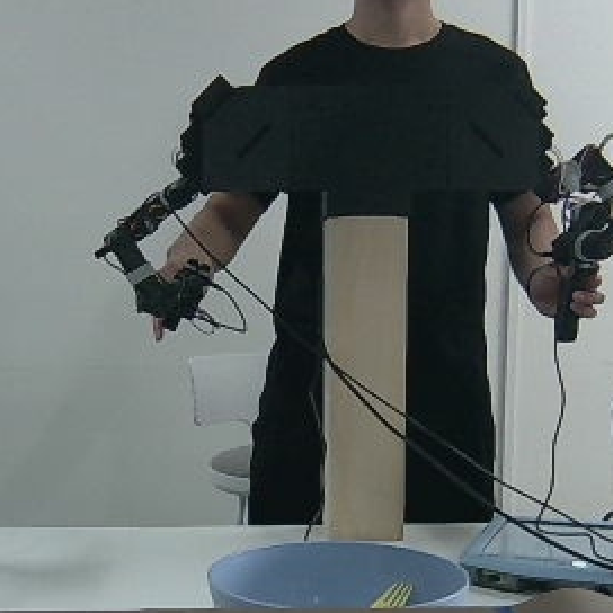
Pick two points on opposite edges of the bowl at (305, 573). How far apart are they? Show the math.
Real size ≈ 19.7 cm
Opposite edges: (208, 574), (465, 574)
Size in pixels = 465 - 208 = 257 px
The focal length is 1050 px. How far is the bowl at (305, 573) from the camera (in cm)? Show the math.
Depth = focal length · real size / size in pixels = 1050 · 19.7 / 257 = 80.5 cm
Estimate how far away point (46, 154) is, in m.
2.43
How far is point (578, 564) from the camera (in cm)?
105.1
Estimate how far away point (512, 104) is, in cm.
122.0
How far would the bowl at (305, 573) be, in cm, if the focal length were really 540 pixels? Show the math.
Depth = focal length · real size / size in pixels = 540 · 19.7 / 257 = 41.4 cm
